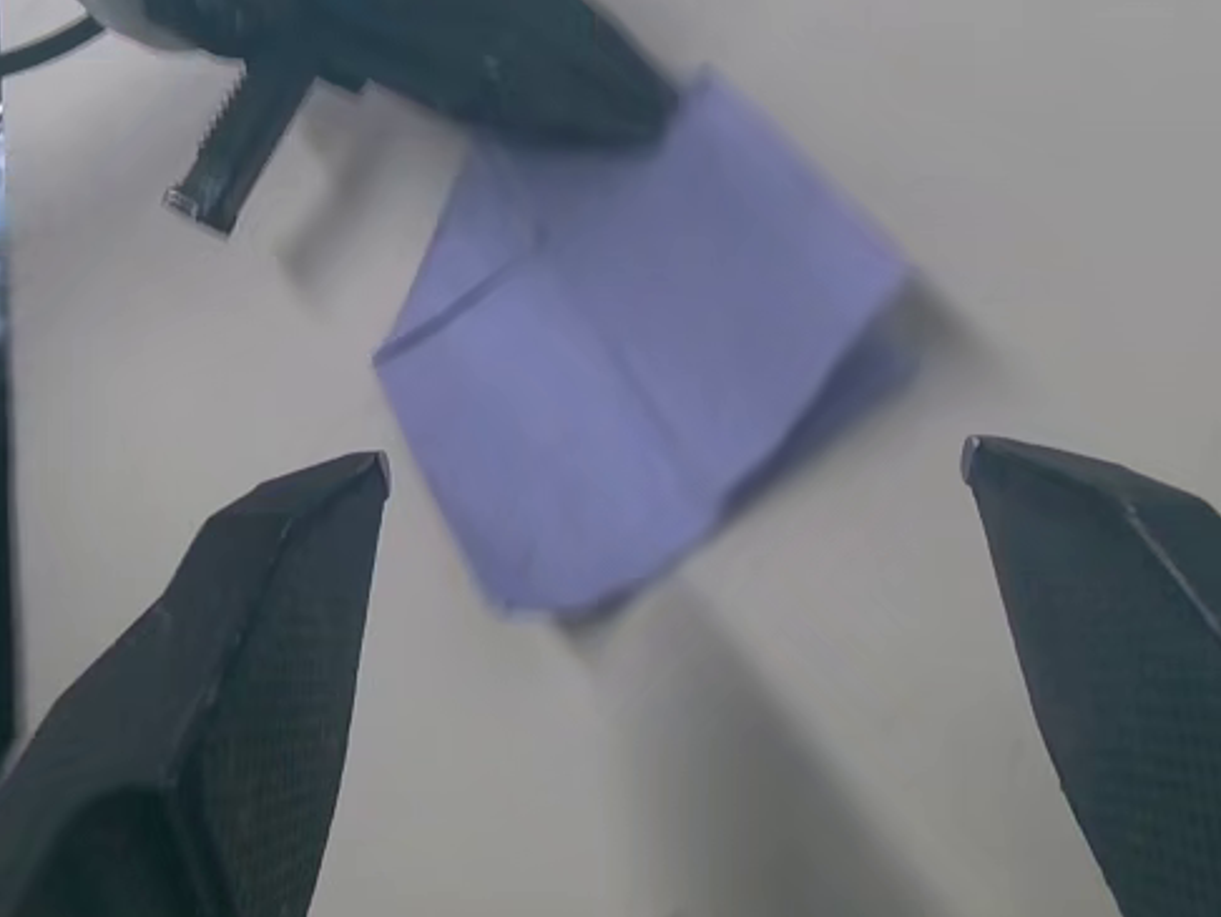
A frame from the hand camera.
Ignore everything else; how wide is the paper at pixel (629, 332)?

8.3 cm

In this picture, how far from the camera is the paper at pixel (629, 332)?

16.1 cm

